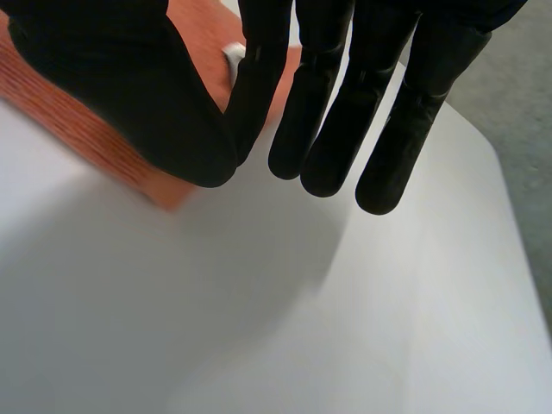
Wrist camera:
Judging by eye, the surface at (534, 118) is fifty-four centimetres from the camera.
Looking at the surface at (445, 118) and the surface at (536, 202), what sits nearer the lens is the surface at (445, 118).
From the viewpoint of this photo, the surface at (533, 176) is fifty-eight centimetres away.
